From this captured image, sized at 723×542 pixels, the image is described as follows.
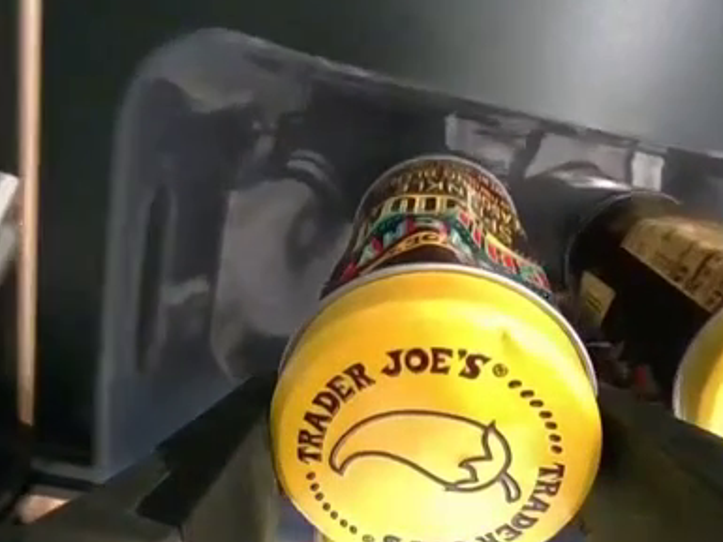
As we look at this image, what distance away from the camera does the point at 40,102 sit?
0.220m

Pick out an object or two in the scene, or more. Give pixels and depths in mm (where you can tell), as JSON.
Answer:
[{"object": "clear bin", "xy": [154, 199]}, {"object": "yellow-lidded jar", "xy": [436, 406], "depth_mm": 82}]

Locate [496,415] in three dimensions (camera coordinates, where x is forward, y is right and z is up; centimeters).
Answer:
(8.1, 1.8, -2.0)

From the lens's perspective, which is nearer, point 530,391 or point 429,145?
point 530,391

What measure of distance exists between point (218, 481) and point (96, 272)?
0.623 feet

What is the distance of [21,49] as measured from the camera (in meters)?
0.215

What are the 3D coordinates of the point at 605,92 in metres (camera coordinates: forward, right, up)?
(0.209, 0.084, 0.061)

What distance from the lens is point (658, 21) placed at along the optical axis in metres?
0.202

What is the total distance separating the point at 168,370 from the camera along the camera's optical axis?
208mm

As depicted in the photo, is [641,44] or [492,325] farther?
[641,44]

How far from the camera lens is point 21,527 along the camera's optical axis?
4.0 centimetres

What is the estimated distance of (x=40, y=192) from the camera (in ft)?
0.754

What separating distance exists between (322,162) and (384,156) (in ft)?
0.074

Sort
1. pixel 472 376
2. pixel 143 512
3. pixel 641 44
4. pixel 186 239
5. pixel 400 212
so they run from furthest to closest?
pixel 186 239 > pixel 641 44 > pixel 400 212 > pixel 472 376 > pixel 143 512

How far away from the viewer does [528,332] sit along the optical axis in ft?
0.261

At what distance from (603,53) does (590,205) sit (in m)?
0.052

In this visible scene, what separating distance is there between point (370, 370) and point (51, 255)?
19.9 centimetres

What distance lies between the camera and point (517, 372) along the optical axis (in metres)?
0.079
